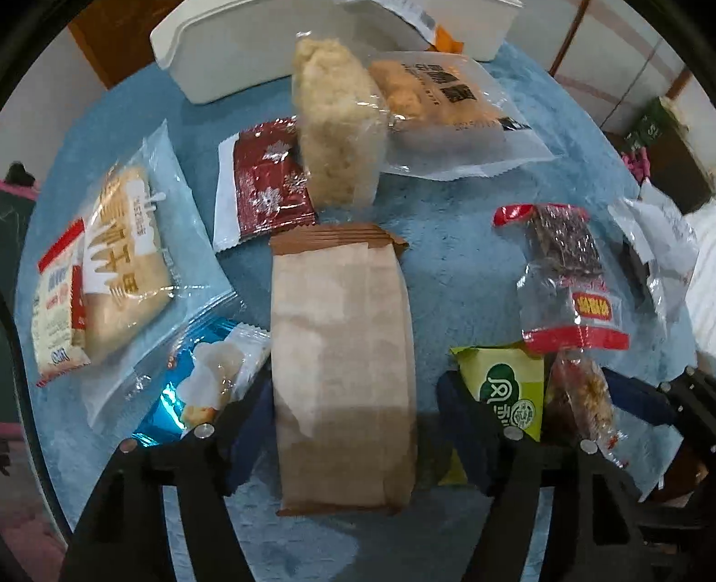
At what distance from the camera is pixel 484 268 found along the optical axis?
0.119m

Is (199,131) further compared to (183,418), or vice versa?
(199,131)

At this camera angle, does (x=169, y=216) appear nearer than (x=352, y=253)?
No

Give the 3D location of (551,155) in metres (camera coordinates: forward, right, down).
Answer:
(0.107, 0.099, -0.070)

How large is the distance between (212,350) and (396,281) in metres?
0.075

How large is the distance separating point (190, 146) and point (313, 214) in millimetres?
115

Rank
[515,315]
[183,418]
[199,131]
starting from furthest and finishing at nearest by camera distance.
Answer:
[199,131], [515,315], [183,418]

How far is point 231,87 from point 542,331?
0.251 meters

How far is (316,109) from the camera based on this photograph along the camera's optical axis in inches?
3.07

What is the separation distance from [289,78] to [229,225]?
139 mm

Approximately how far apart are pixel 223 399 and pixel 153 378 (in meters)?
0.049

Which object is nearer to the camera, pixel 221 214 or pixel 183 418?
pixel 183 418

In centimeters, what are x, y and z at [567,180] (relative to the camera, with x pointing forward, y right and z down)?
(13.7, 13.8, -7.5)

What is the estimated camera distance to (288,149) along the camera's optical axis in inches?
4.93

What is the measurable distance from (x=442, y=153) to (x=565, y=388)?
0.353 feet

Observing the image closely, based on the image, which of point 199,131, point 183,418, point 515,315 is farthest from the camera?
point 199,131

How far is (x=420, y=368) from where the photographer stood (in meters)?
0.107

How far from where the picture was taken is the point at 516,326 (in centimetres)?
11.1

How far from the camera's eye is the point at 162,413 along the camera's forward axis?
8.4 centimetres

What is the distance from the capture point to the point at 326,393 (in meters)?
0.088

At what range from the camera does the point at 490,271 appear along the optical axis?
4.67 inches

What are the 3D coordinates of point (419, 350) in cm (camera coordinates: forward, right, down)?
(10.9, 2.5, 2.4)

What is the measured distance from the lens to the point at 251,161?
124 mm
